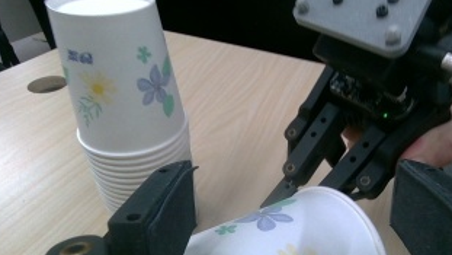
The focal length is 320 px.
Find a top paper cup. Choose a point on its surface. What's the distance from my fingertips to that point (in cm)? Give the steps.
Where the fingertips would meet: pixel (290, 181), depth ≈ 11.4 cm
Top paper cup: pixel (103, 18), depth ≈ 15.1 cm
Ahead = object depth − fingertip depth = 15.1 − 11.4 = 3.7 cm
Right of the fingertips ≈ -8.7 cm
Down from the fingertips ≈ -7.6 cm
Distance = √(ahead² + right² + down²) = √(3.7² + (-8.7)² + (-7.6)²) = 12.1 cm
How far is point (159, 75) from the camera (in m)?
0.182
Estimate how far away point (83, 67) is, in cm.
16.3
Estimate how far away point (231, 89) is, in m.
0.462
